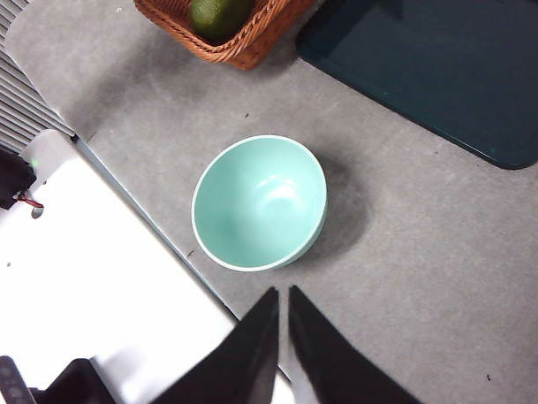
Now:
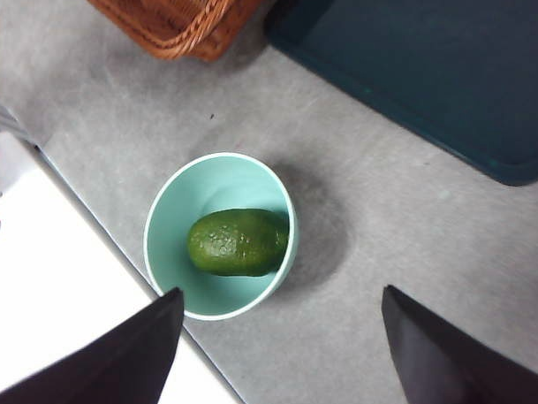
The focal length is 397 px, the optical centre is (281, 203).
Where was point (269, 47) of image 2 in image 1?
[300, 59]
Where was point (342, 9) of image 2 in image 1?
[363, 29]
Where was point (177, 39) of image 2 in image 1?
[225, 45]
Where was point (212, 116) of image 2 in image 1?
[247, 115]
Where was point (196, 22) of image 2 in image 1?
[243, 31]
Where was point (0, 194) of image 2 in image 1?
[44, 183]
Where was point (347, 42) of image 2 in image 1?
[367, 56]
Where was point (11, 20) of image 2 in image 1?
[61, 33]
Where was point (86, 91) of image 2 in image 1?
[131, 94]
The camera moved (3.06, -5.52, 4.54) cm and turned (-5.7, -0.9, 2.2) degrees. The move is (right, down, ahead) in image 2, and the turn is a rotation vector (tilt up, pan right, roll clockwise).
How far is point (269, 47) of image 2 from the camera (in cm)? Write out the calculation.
Match in image 1: (300, 59)
Lens distortion: small
With the camera's turn undone = (300, 59) rotated by (5.7, 0.9, -2.2) degrees = (301, 12)
Shift in y = 12 - 47 = -35 px
Pixels from centre = 12 - 203 = -191 px
Depth = (focal length · move down - pixels from centre · move ahead) / shift = (397 · (-5.52) - (-191) · 4.54) / (-35) = (-2191.44 - (-867.14)) / (-35) = -1324.3 / (-35) = 37.8 cm
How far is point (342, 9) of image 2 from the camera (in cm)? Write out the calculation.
Match in image 1: (363, 29)
Lens distortion: small
With the camera's turn undone = (363, 29) rotated by (5.7, 0.9, -2.2) degrees = (366, -24)
Shift in y = -24 - 9 = -33 px
Pixels from centre = -24 - 203 = -227 px
Depth = (focal length · move down - pixels from centre · move ahead) / shift = (397 · (-5.52) - (-227) · 4.54) / (-33) = (-2191.44 - (-1030.58)) / (-33) = -1160.86 / (-33) = 35.2 cm
